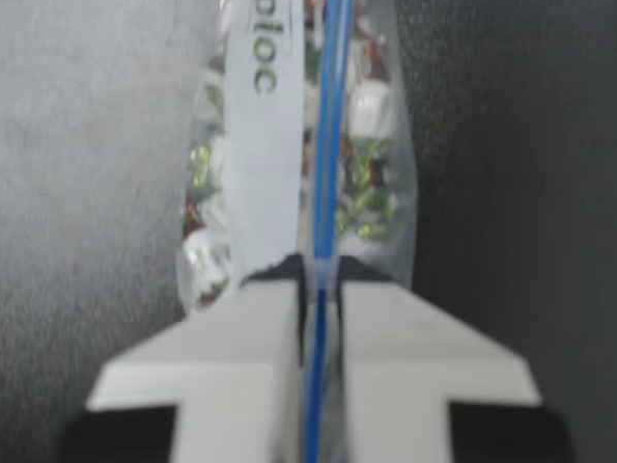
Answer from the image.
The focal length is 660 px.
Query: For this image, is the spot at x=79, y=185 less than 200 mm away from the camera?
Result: No.
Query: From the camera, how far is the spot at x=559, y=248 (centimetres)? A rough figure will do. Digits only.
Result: 30
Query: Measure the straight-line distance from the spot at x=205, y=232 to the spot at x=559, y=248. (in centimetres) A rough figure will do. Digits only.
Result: 16
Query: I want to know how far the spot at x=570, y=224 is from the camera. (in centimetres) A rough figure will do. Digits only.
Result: 30
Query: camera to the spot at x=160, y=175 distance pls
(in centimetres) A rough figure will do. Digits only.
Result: 27
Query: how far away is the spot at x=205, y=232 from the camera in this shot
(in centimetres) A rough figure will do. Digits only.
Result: 24
